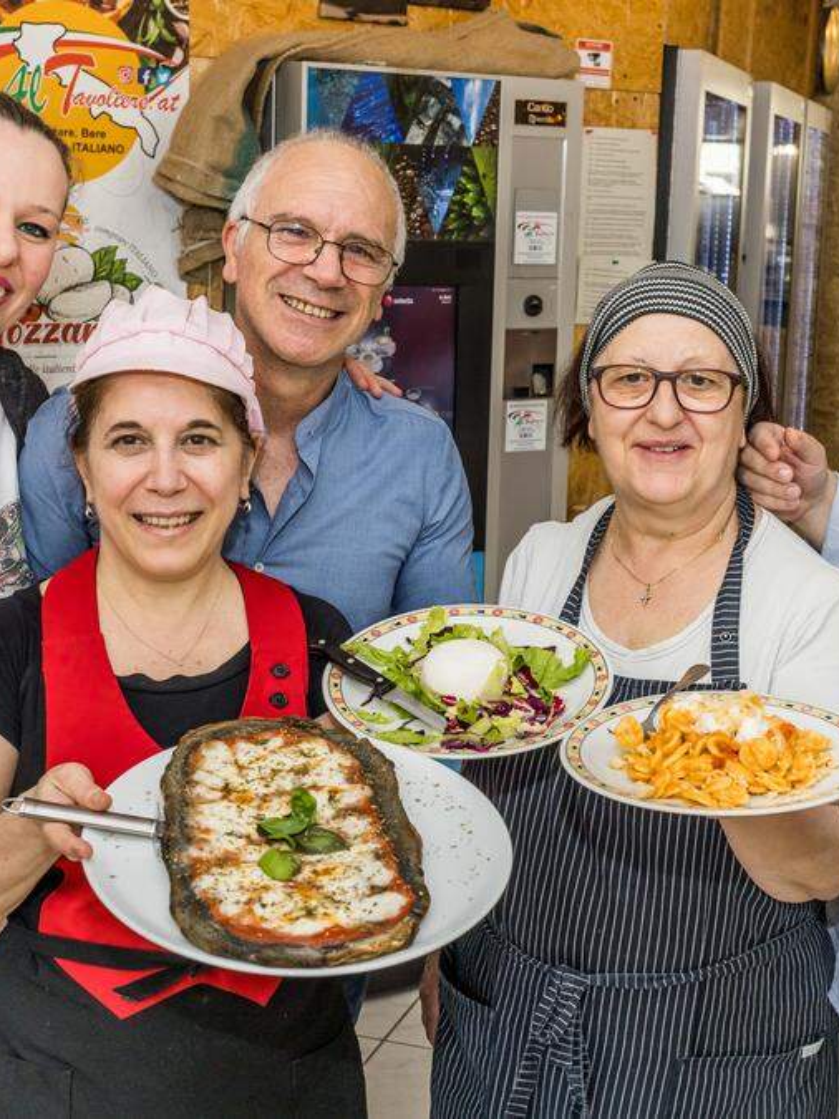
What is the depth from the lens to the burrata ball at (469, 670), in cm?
192.4
